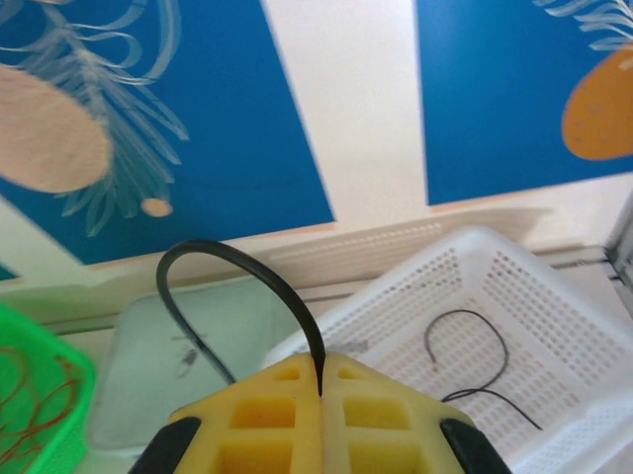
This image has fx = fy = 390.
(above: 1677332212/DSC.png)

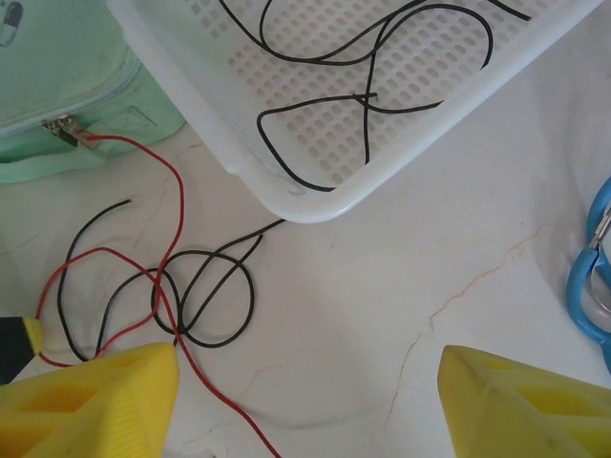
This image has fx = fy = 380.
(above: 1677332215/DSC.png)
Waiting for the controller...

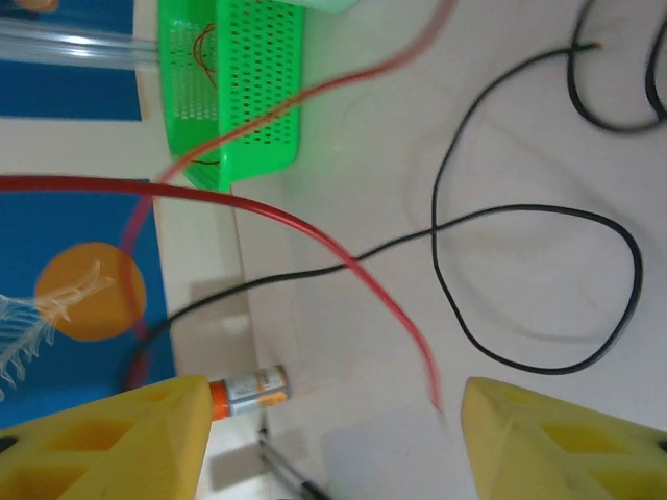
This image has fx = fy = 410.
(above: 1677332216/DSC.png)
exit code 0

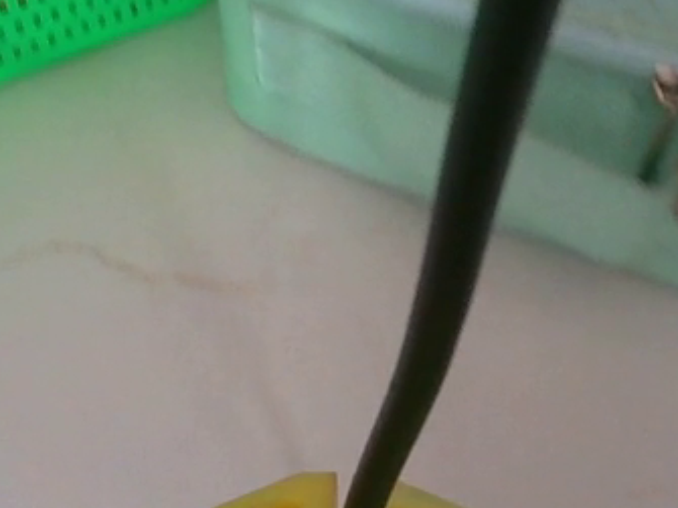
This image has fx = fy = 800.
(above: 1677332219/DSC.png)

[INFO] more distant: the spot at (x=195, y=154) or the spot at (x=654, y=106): the spot at (x=195, y=154)
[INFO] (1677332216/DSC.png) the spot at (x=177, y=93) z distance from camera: 665mm
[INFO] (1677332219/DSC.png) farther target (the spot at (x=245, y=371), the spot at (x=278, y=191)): the spot at (x=278, y=191)
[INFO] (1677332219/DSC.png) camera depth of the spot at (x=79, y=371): 242mm
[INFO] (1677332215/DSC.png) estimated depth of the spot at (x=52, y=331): 351mm
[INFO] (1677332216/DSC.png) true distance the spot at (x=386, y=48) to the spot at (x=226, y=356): 617mm
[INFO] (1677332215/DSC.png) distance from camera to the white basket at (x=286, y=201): 206mm
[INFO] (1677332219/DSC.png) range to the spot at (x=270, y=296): 259mm
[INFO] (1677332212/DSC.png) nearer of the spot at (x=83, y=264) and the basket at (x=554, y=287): the basket at (x=554, y=287)
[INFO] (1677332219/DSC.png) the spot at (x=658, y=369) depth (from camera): 241mm
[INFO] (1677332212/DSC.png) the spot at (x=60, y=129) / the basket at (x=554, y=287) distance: 576mm
